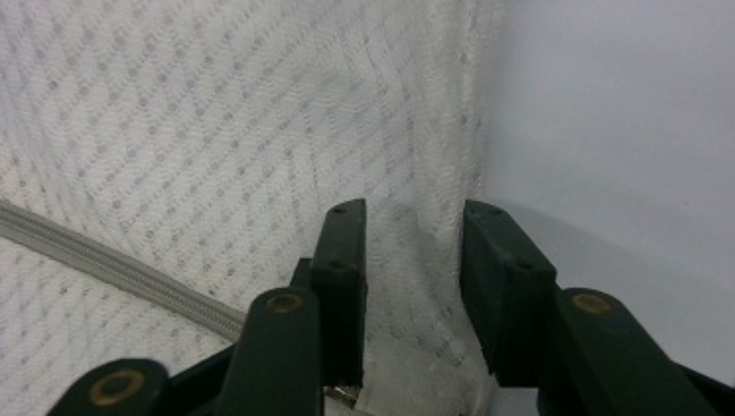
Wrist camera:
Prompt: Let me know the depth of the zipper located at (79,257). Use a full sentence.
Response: The distance from the camera to the zipper located at (79,257) comes out to 14 cm.

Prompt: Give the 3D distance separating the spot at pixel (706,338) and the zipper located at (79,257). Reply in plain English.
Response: Straight-line distance, the spot at pixel (706,338) to the zipper located at (79,257): 19 cm.

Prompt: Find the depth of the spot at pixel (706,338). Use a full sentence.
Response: The camera sees the spot at pixel (706,338) at a depth of 11 cm.

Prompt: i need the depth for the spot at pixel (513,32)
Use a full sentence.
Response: The z-distance from the camera to the spot at pixel (513,32) is 12 cm.

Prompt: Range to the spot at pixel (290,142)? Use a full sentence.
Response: The camera is separated from the spot at pixel (290,142) by 13 cm.

